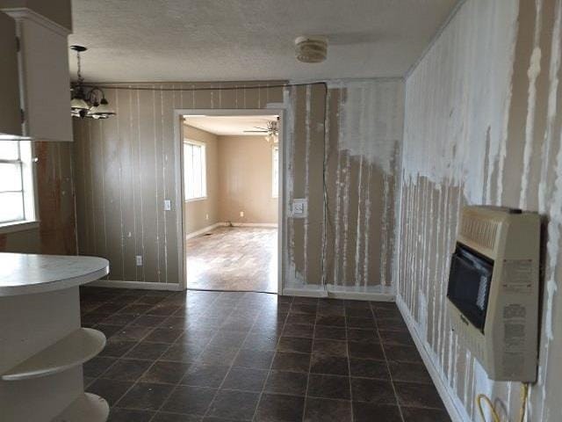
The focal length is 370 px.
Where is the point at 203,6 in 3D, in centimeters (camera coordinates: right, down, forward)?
(-50, -132, 239)

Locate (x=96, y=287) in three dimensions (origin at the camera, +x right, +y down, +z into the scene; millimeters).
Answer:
(-2371, 986, 4742)

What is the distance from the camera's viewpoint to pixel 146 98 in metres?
4.48

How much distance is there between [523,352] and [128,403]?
2.26 meters

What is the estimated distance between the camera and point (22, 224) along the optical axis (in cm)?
381

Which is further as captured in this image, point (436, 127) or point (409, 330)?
point (409, 330)

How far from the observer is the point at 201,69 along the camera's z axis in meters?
3.88

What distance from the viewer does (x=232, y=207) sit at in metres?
10.1

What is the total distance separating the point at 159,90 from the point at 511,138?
393cm

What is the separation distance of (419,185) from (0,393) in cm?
315

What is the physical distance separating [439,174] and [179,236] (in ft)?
10.3

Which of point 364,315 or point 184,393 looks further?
point 364,315

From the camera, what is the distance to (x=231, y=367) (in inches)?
111

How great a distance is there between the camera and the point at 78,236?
4750mm

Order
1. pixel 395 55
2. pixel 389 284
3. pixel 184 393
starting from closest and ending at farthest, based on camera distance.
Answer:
pixel 184 393 < pixel 395 55 < pixel 389 284

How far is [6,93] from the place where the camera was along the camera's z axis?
189cm

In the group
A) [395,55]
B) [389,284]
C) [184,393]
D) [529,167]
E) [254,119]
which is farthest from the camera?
[254,119]

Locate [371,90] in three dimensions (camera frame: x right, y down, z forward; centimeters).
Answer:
(101, -133, 411)

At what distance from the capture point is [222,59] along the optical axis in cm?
350

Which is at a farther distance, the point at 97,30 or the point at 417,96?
the point at 417,96

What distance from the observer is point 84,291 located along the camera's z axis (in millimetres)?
4629

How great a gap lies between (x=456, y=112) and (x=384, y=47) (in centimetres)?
112

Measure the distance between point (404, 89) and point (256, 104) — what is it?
1.66 m
